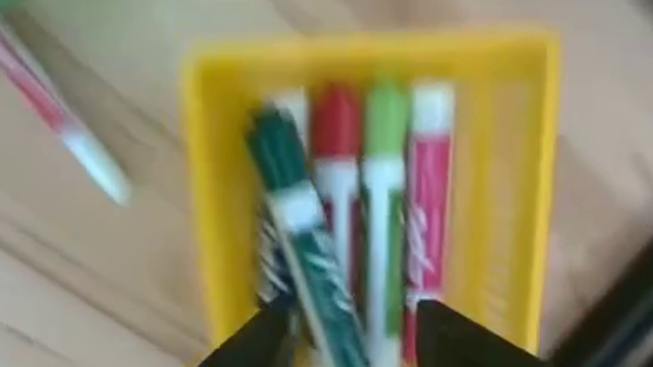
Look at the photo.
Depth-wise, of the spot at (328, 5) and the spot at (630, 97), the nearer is the spot at (328, 5).
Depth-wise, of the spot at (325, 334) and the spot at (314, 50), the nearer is the spot at (314, 50).
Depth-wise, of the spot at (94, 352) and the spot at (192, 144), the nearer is the spot at (192, 144).
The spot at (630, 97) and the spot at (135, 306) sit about twenty-three centimetres from each other.
